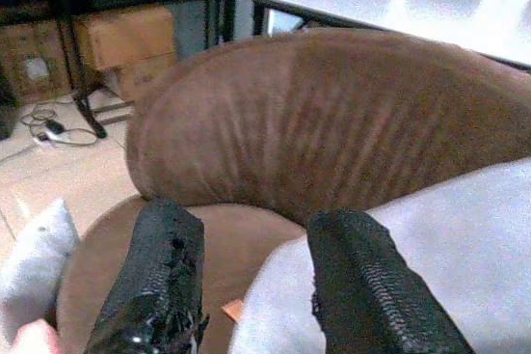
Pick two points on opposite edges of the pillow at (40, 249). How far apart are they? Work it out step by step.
Real size ≈ 29.4 cm
Edge pixels: (8, 342), (58, 199)
Size in pixels = √((58 − 8)² + (342 − 199)²) = 151 px
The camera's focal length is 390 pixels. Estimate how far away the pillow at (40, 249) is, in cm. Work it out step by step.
Distance from the camera = focal length × real size / size in pixels = 390 × 29.4 / 151 = 75.9 cm
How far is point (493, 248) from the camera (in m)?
0.346
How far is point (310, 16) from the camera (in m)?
0.927
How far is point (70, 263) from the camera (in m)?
0.730
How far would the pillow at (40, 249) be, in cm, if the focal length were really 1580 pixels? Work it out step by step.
Distance from the camera = focal length × real size / size in pixels = 1580 × 29.4 / 151 = 307.6 cm
